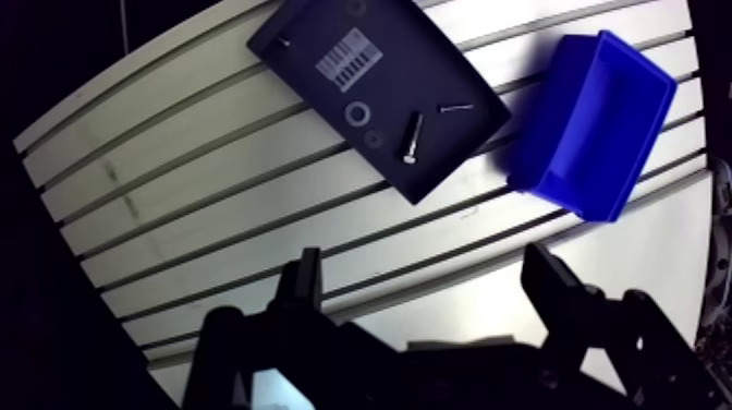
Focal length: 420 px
**Okay, the thin screw at (456, 107) versus the surface at (348, 237): which one's closer to the camera?**
The thin screw at (456, 107), I think.

**What's the camera's distance to the blue bin at (594, 119)? A rough figure will do.**
Roughly 376 mm from the viewpoint.

**does the surface at (179, 335) exceed 200 mm in distance from the camera**
Yep.

**Estimate depth: the dark rectangular tray at (436, 77). A rough figure will do.**
That's 360 mm.

